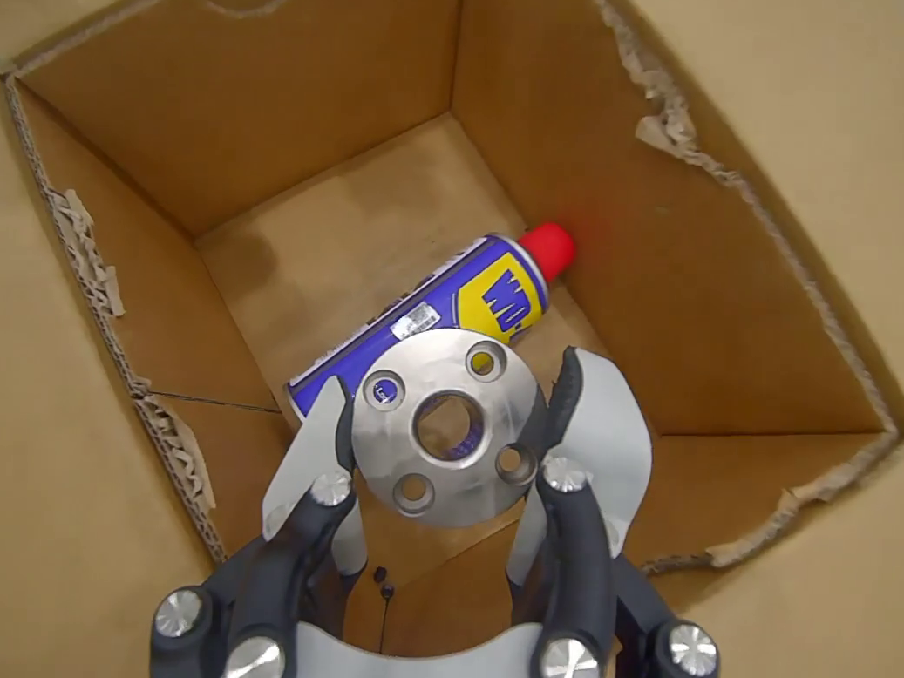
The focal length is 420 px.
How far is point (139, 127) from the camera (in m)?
0.199
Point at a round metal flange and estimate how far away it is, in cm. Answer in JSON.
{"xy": [466, 480], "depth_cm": 11.1}
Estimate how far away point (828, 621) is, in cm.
12.6
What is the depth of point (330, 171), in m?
0.307
